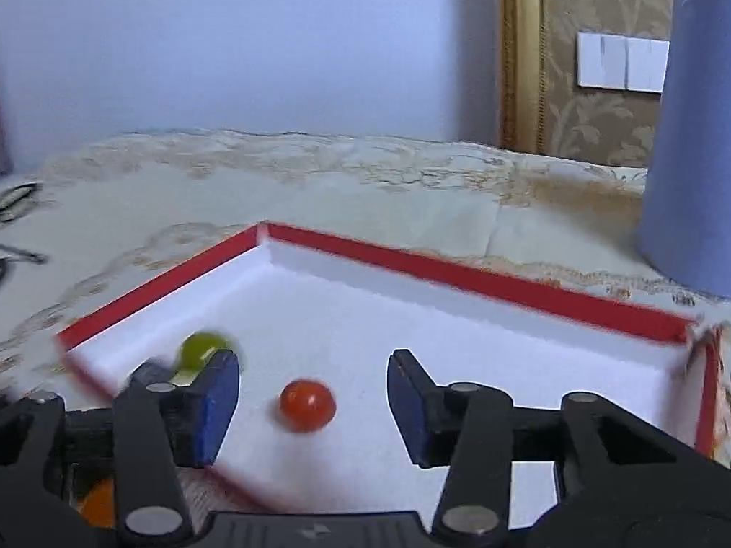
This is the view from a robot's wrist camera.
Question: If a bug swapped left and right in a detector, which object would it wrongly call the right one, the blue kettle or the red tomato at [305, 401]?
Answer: the red tomato

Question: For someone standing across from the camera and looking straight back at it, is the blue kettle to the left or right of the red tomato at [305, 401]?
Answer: left

